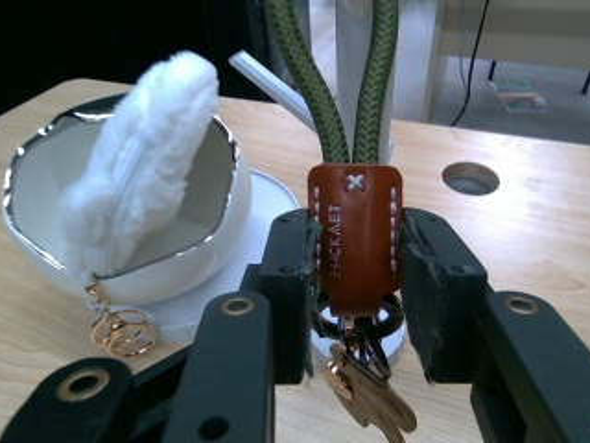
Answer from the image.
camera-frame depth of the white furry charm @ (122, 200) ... 17 centimeters
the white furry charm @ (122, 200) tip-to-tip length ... 12 centimeters
